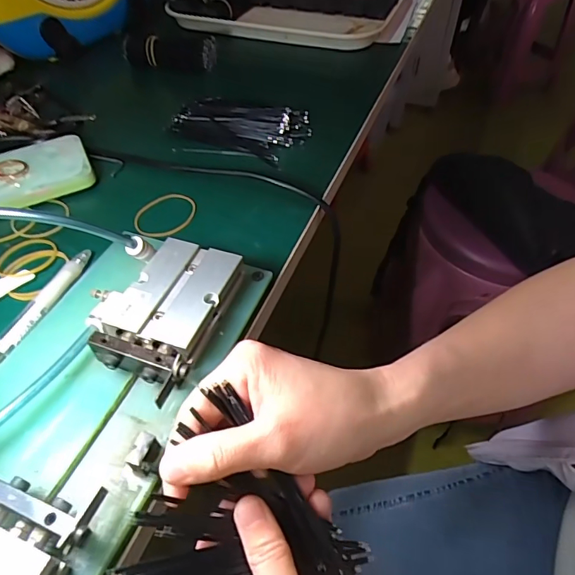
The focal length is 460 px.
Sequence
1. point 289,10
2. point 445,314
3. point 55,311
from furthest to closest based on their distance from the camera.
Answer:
point 445,314
point 289,10
point 55,311

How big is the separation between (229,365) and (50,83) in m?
0.518

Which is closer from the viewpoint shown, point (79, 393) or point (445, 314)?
point (79, 393)

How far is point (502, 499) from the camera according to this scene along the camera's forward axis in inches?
16.01

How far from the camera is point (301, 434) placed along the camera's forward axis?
19.5 centimetres

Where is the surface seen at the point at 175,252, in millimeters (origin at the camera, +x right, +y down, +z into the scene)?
(-72, -22, 291)

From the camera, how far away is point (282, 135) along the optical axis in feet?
1.382

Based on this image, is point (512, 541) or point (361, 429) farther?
point (512, 541)

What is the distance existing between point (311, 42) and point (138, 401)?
1.618 feet

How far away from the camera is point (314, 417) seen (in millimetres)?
200

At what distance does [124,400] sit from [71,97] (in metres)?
0.483

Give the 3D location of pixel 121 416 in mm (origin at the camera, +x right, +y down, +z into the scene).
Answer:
(-88, 68, 242)

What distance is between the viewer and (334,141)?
1.411ft

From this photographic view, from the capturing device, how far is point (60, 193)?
371 millimetres

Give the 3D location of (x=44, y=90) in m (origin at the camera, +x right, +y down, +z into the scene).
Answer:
(-0.265, -0.214, 0.496)

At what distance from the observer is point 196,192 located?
374mm

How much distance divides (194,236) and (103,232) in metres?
0.092

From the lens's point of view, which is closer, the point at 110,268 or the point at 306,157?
the point at 110,268

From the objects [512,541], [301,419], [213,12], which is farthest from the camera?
[213,12]

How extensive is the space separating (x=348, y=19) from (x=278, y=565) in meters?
0.643

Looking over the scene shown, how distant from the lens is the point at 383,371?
0.232m

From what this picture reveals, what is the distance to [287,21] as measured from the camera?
648 millimetres

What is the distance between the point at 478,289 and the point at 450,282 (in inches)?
1.76
